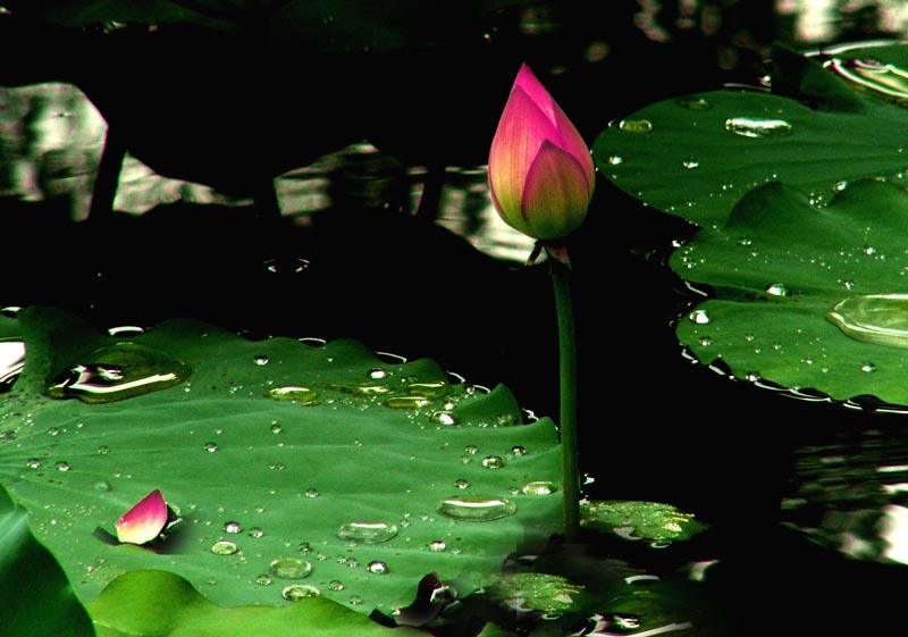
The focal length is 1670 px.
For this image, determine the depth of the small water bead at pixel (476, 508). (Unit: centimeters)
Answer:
107.3 centimeters.
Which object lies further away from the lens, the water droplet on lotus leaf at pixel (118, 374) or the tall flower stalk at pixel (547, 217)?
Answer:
The water droplet on lotus leaf.
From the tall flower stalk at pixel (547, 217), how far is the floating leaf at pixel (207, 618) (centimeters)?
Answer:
31.0 centimeters.
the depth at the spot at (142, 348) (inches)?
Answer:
49.2 inches.
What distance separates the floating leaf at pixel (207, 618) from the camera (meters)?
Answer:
0.927 meters.
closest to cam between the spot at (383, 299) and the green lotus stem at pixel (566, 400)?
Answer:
The green lotus stem at pixel (566, 400).
